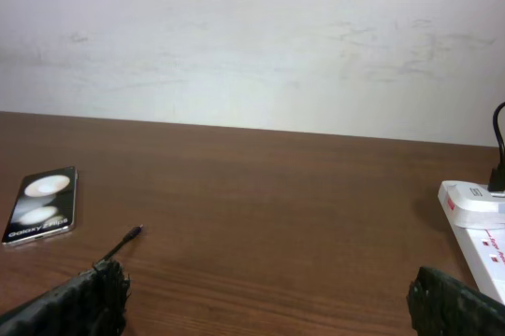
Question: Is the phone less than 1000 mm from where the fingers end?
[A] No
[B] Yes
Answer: [B] Yes

